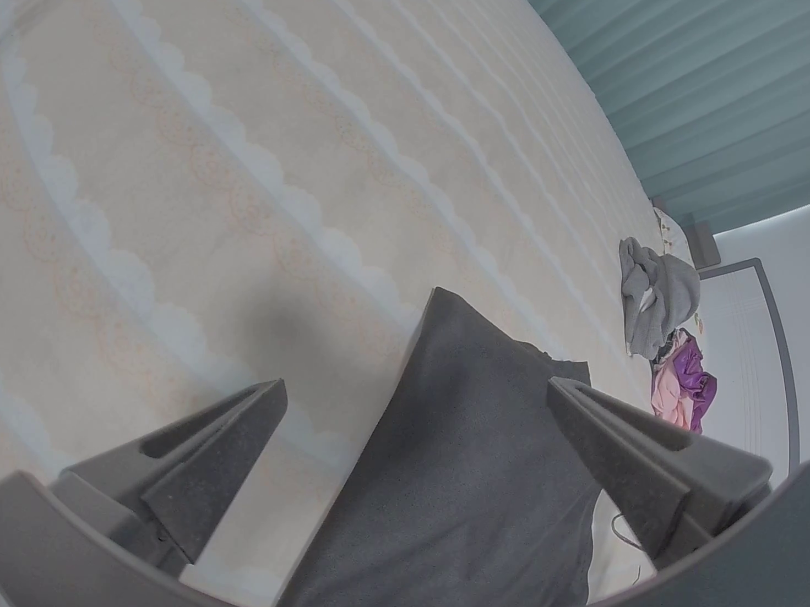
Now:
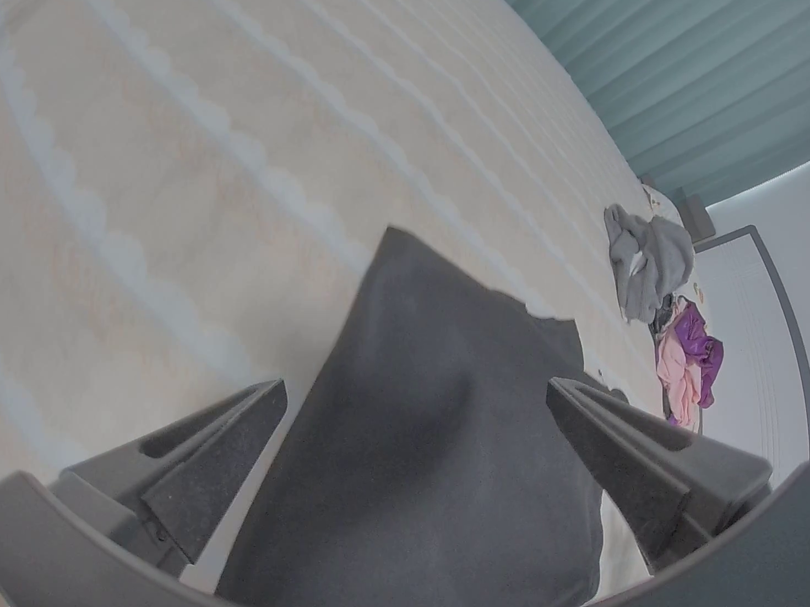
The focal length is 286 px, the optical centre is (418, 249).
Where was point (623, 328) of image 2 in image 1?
[626, 362]
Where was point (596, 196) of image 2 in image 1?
[613, 227]
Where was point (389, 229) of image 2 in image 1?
[437, 289]
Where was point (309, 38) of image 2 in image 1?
[359, 66]
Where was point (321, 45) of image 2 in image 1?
[371, 75]
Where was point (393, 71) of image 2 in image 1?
[440, 106]
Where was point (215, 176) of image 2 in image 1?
[271, 238]
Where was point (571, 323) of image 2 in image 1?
[584, 365]
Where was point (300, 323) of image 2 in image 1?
[358, 388]
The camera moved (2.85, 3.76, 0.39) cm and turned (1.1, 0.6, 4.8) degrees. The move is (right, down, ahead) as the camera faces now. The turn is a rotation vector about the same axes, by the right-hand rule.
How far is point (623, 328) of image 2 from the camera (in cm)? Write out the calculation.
Same point in image 1: (626, 362)
Lens distortion: too large to triangulate
Depth by eye ≈ 35.6 cm
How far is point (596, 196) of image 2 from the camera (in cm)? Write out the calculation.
Same point in image 1: (613, 227)
Lens distortion: too large to triangulate
Depth by eye ≈ 46.7 cm
